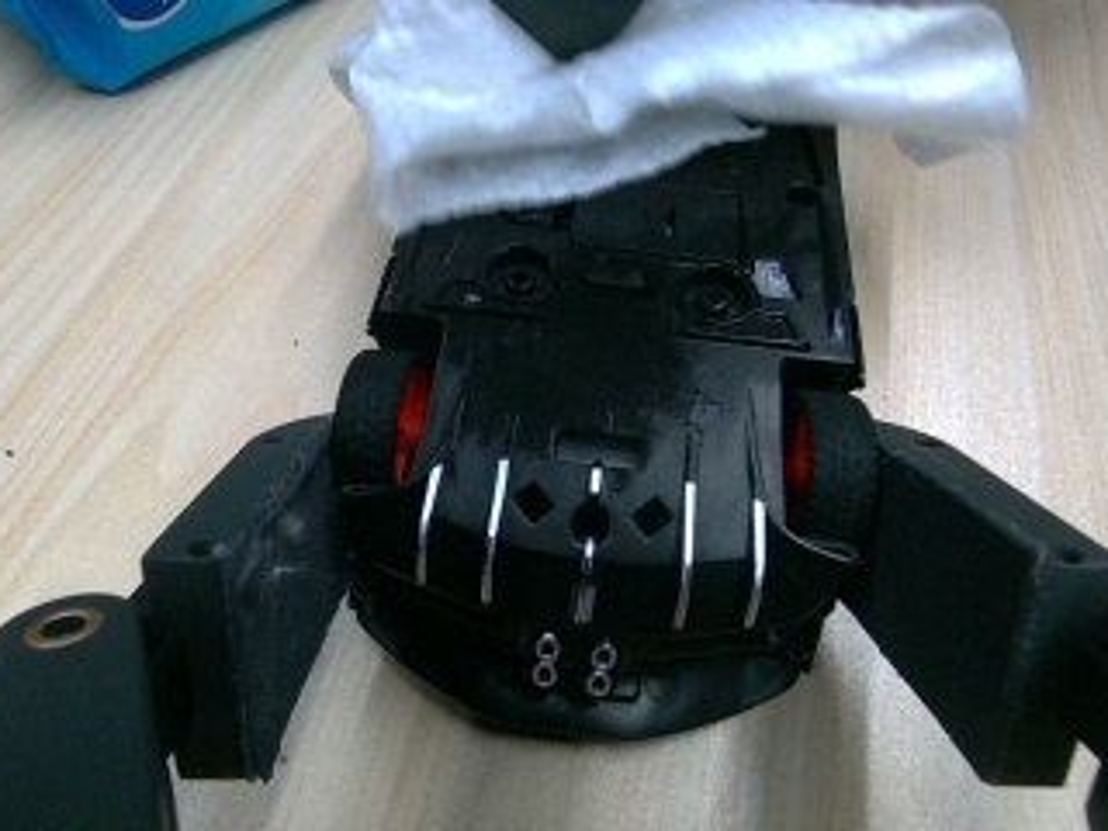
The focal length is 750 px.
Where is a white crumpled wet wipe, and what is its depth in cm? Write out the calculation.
Location: (690, 88)
Opposite edges: (369, 120), (1011, 36)
Size in pixels = sqrt((1011 - 369)^2 + (120 - 36)^2) = 647 px
Physical size: about 8.5 cm
Depth = focal length * physical size / size in pixels = 750 * 8.5 / 647 = 9.9 cm
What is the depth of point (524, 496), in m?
0.080
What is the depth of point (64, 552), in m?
0.126
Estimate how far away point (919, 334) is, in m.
0.139
